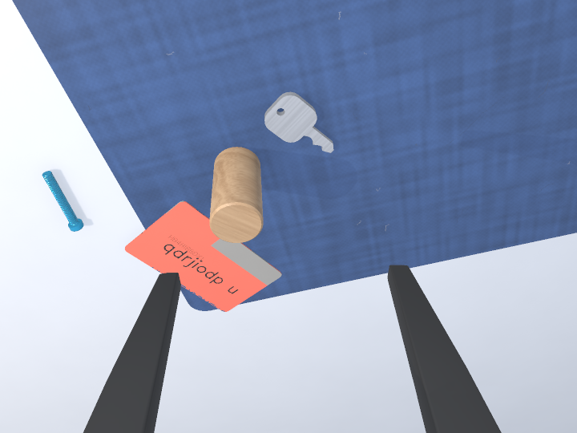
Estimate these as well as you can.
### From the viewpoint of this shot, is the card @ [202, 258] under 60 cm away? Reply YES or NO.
YES

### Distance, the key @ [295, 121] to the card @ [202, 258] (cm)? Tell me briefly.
Best guess: 11.0 cm.

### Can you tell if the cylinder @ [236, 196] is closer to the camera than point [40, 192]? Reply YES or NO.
YES

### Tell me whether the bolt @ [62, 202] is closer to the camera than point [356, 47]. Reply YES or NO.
NO

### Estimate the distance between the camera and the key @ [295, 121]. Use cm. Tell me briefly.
23.8 cm or so.

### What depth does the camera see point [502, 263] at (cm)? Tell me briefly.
32.3 cm, roughly.

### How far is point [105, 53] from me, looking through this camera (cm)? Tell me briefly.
About 21.3 cm.

